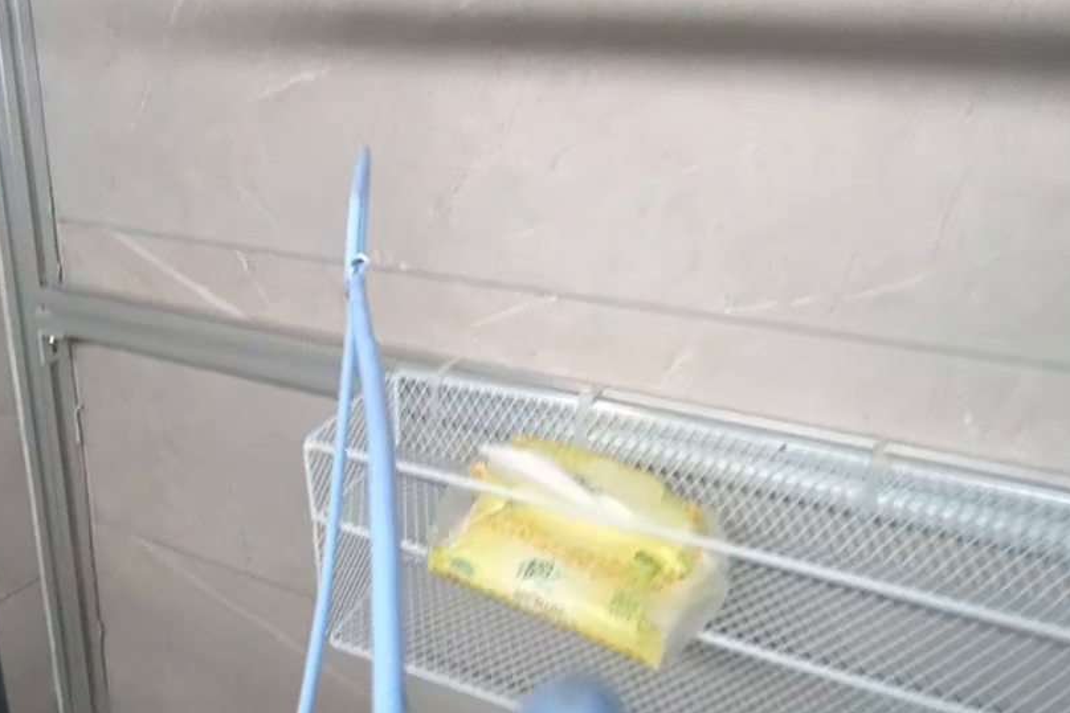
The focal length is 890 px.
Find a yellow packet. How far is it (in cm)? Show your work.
Position in the image: (580, 553)
Edge pixels: (475, 493), (723, 602)
Apparent span = sqrt((723 - 475)^2 + (602 - 493)^2) = 271 px
Actual span ≈ 12.8 cm
Depth = focal length * actual span / apparent span = 890 * 12.8 / 271 = 42.0 cm
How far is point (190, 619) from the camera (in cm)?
78.0
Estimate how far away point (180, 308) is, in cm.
68.0
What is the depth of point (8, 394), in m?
0.736
